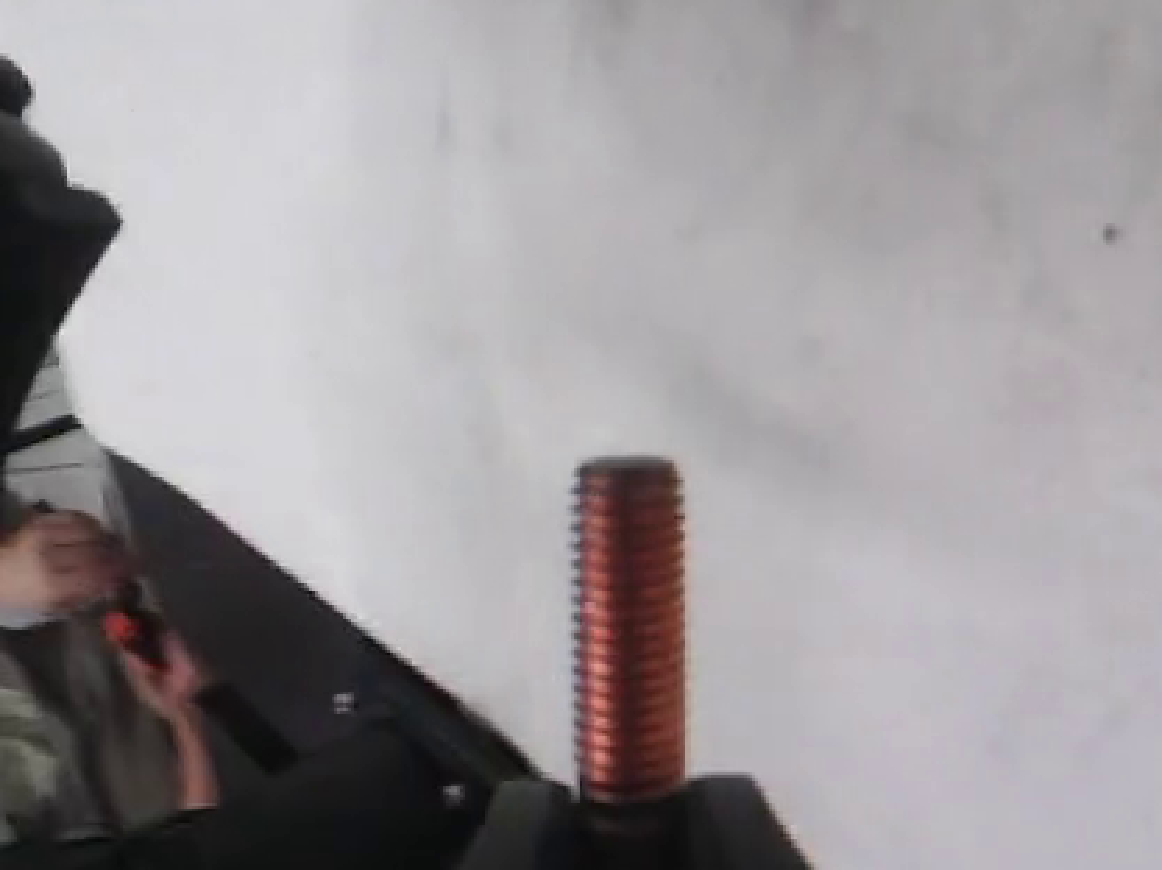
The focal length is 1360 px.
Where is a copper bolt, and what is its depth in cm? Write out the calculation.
Pixel: (625, 620)
Opposite edges: (627, 458), (633, 801)
Apparent span = √((633 − 627)² + (801 − 458)²) = 343 px
Physical span ≈ 2.7 cm
Distance from the camera = focal length × physical span ÷ apparent span = 1360 × 2.7 ÷ 343 = 10.7 cm
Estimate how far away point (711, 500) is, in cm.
29.8
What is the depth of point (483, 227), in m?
0.328
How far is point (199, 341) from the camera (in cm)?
51.2
